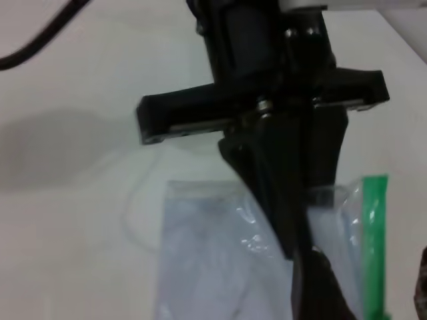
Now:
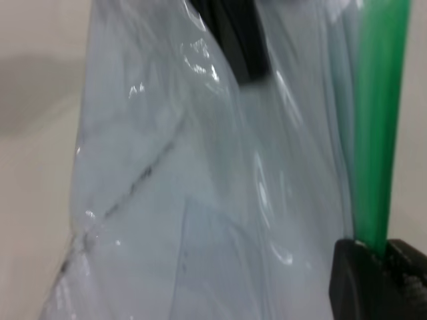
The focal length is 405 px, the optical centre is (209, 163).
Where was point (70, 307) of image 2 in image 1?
out of view
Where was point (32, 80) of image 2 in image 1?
[79, 149]
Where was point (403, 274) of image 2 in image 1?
on the gripper
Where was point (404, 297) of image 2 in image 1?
on the gripper
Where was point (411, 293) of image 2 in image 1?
on the gripper
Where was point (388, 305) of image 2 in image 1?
on the gripper
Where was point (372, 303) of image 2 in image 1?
on the gripper
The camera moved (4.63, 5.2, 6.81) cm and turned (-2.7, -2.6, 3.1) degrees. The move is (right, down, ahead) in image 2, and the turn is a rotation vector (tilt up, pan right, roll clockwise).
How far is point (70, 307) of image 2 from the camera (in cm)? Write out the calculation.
Match in image 1: out of view, so can't triangulate
Estimated depth ≈ 30.2 cm
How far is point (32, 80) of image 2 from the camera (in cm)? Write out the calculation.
Match in image 1: (79, 149)
Lens distortion: small
Corrected for the turn = (79, 149) rotated by (2.7, 2.6, -3.1) degrees = (98, 137)
Disparity in x = 98 - 32 = 66 px
Pixels from centre = 98 - 209 = -111 px
Depth = (focal length × move right - pixels from centre × move ahead) / disparity = (405 × 4.63 - (-111) × 6.81) / 66 = (1875.15 - (-755.91)) / 66 = 2631.06 / 66 = 39.9 cm
